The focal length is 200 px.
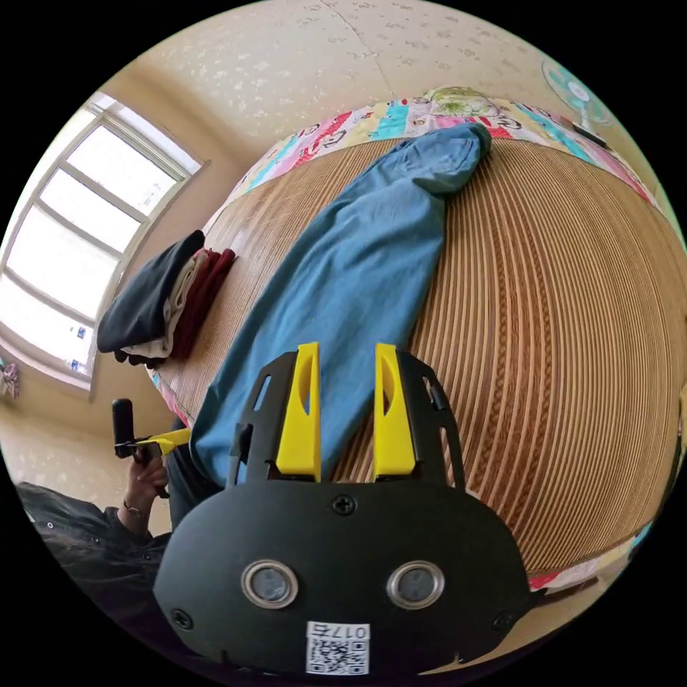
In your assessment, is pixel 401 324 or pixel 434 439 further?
pixel 401 324

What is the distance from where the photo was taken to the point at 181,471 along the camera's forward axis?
1.104 feet

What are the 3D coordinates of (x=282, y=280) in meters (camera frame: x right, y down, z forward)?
(-0.092, -0.107, 0.282)

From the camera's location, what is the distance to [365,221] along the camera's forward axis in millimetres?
244

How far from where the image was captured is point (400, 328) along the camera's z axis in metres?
0.186

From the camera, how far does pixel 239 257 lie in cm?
42.2

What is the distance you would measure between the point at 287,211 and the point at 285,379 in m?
0.468

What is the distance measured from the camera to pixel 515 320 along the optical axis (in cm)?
14.6

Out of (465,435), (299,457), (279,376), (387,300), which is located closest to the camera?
(299,457)

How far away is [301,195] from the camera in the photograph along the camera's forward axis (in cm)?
39.7

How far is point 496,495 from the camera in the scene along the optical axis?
0.361 ft

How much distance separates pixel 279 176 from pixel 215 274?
46.9cm

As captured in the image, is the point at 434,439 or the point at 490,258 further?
the point at 490,258

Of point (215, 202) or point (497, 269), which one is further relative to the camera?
point (215, 202)

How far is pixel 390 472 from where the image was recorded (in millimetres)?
59

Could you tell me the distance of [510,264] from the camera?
0.527 ft

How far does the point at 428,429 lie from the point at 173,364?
0.627 metres

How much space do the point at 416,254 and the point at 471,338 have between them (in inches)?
4.38

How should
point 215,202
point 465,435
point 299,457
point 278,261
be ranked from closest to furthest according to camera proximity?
1. point 299,457
2. point 465,435
3. point 278,261
4. point 215,202

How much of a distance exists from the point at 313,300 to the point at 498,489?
27.4 centimetres

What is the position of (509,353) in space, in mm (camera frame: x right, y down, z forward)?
(146, 1, 142)

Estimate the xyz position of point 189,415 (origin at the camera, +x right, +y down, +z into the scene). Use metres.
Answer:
(-0.322, 0.132, 0.334)

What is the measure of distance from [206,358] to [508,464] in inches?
19.05
